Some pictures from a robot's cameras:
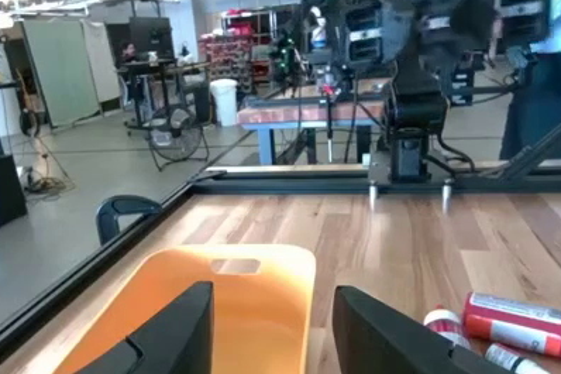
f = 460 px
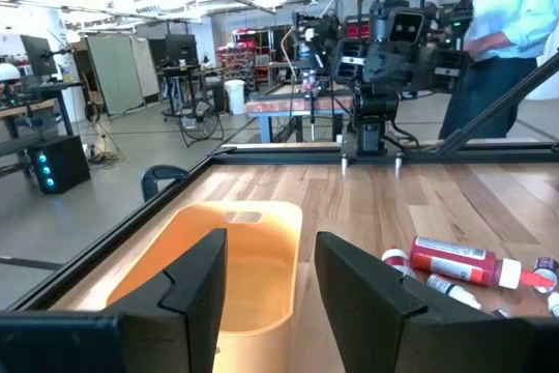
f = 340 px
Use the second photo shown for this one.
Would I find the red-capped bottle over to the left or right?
right
